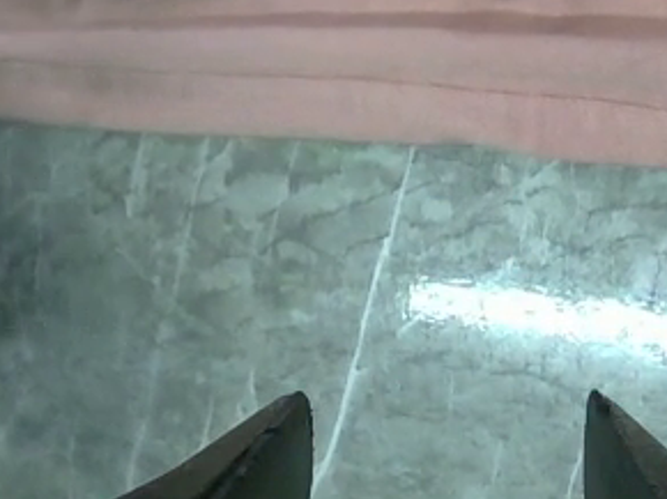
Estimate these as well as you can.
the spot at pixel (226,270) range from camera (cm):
30.2
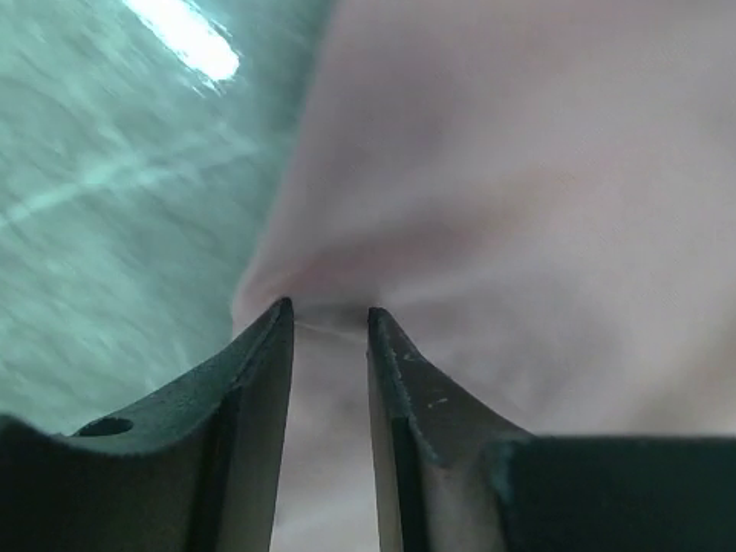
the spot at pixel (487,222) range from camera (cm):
15.1
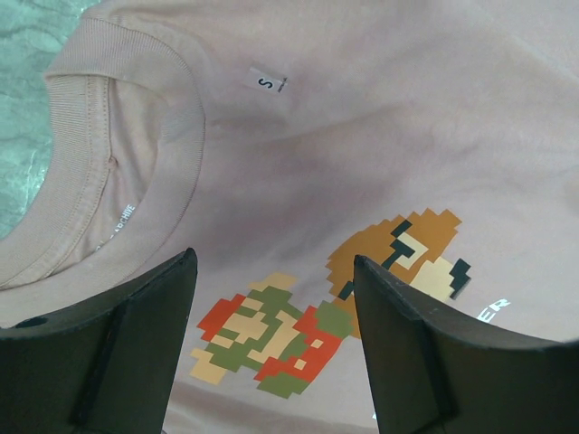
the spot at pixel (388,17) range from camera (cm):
18.5
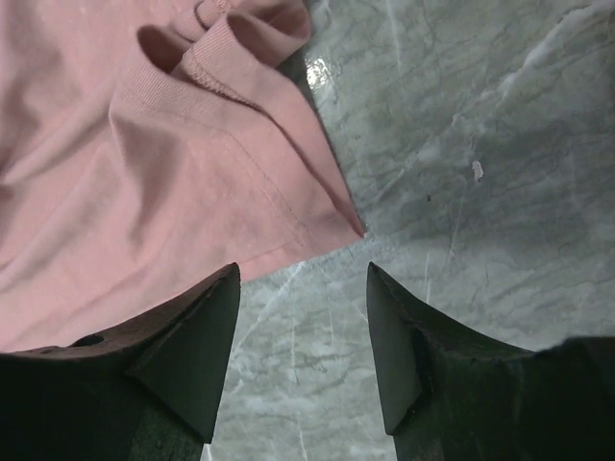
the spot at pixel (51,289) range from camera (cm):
25.1
